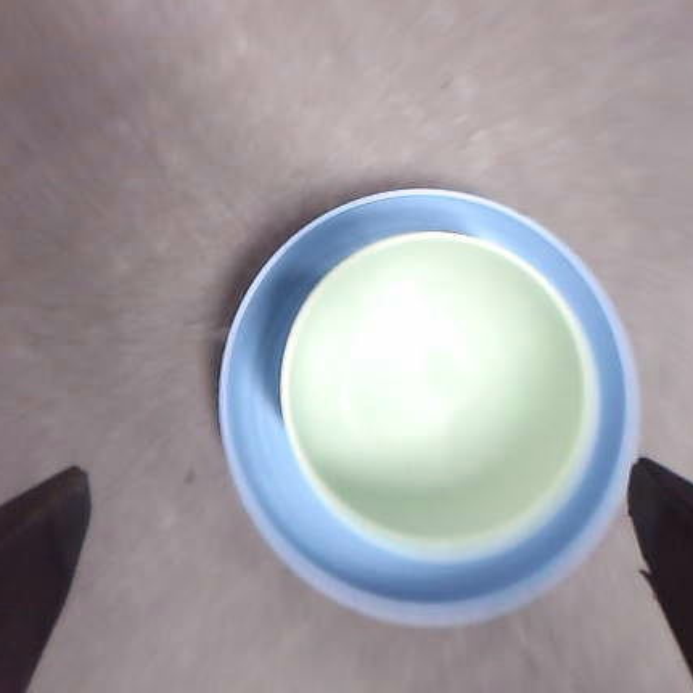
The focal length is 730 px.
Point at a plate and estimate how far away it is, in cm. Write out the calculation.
Location: (258, 405)
Edges: (412, 190), (443, 625)
Size in the image = √((443 − 412)² + (625 − 190)²) = 436 px
Real size ≈ 21.1 cm
Distance from the camera = focal length × real size / size in the image = 730 × 21.1 / 436 = 35.3 cm
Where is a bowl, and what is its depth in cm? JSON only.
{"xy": [434, 388], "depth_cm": 36.2}
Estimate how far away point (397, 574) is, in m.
0.342
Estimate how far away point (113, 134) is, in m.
0.364
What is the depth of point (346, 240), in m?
0.360
